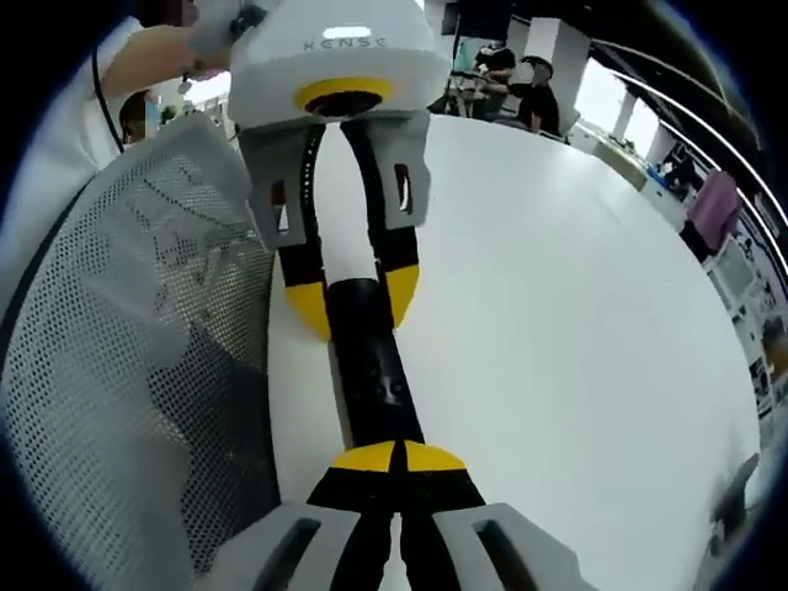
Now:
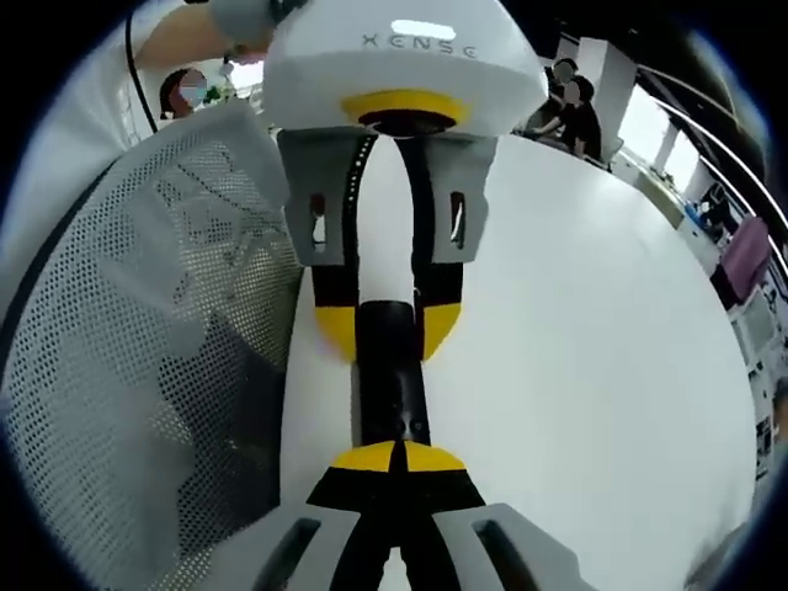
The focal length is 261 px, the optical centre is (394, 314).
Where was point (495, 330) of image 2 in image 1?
[465, 301]
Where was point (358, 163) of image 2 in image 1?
[310, 151]
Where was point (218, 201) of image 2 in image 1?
[185, 214]
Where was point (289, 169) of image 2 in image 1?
[248, 169]
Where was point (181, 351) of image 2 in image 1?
[165, 360]
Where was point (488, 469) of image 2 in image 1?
[478, 435]
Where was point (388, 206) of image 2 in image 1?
[348, 200]
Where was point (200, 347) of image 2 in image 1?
[183, 355]
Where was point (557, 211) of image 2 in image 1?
[515, 184]
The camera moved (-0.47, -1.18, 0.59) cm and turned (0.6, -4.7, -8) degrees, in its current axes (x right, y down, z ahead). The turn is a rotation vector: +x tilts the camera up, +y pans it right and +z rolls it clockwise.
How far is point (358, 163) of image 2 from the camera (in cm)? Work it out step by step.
Match in image 1: (310, 151)
Lens distortion: too large to triangulate
Depth ≈ 9.9 cm
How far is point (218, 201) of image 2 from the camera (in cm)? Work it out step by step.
Match in image 1: (185, 214)
Lens distortion: too large to triangulate
Depth ≈ 15.6 cm
